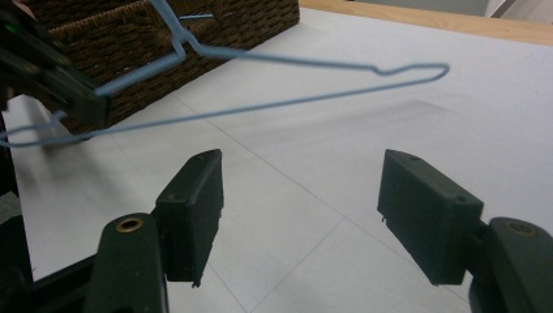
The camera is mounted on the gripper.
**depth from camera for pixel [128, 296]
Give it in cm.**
4.8

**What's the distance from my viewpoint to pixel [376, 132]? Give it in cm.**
25.9

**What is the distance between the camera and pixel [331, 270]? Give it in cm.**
18.2

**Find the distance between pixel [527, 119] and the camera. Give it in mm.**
236

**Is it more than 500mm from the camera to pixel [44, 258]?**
nope

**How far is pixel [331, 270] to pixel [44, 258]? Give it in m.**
0.232

